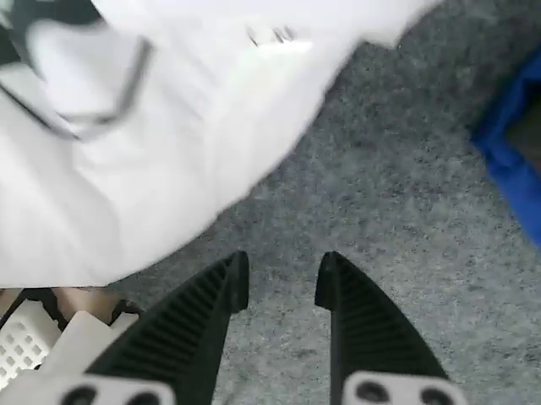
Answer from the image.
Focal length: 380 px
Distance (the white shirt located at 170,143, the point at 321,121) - 75 millimetres
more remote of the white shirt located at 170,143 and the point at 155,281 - the point at 155,281
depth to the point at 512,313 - 236 millimetres
